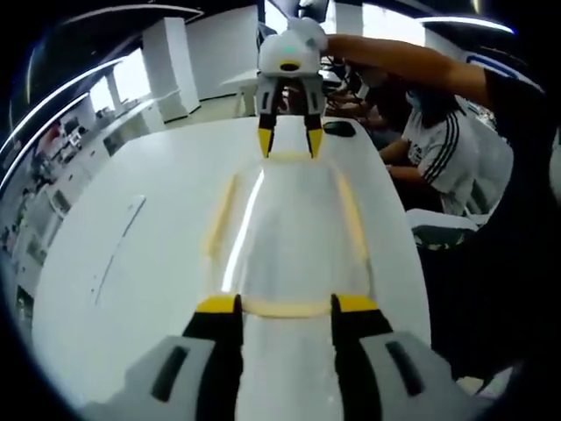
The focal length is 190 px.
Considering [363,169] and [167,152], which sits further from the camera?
[167,152]

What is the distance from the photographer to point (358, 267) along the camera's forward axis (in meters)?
0.230

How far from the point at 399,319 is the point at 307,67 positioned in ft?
1.101

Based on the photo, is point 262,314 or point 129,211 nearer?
point 262,314

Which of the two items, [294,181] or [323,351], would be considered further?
[294,181]

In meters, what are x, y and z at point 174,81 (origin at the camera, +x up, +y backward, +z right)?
(2.630, -2.597, -2.230)

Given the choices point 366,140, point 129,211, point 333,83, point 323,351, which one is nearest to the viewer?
point 323,351

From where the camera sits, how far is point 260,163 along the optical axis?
405 millimetres

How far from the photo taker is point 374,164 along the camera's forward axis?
39.2 cm

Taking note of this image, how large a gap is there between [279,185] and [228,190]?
9.9 centimetres

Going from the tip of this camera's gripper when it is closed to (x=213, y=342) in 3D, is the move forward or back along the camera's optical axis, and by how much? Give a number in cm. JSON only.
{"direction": "back", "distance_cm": 7.0}

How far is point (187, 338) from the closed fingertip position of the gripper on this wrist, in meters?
0.080

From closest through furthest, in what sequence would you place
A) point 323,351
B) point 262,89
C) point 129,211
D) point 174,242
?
point 323,351 < point 262,89 < point 174,242 < point 129,211

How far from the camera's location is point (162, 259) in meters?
0.252

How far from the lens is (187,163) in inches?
17.35

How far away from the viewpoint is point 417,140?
0.586 m

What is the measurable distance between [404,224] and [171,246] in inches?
15.94

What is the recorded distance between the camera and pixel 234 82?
1602mm

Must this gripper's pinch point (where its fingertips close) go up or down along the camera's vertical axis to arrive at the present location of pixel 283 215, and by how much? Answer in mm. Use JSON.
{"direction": "up", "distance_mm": 41}

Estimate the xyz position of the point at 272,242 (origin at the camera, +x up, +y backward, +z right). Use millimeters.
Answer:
(-45, -249, -16)

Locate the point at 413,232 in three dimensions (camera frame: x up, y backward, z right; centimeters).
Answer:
(-5.8, -37.1, 32.0)

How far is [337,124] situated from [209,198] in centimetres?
42.1

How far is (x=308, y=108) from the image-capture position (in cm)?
22.4

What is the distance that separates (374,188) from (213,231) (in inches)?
12.19

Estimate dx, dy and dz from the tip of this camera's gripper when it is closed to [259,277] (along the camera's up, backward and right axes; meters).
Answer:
(-0.033, -0.089, -0.026)

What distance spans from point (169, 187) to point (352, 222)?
40.0cm

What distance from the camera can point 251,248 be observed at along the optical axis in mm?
251
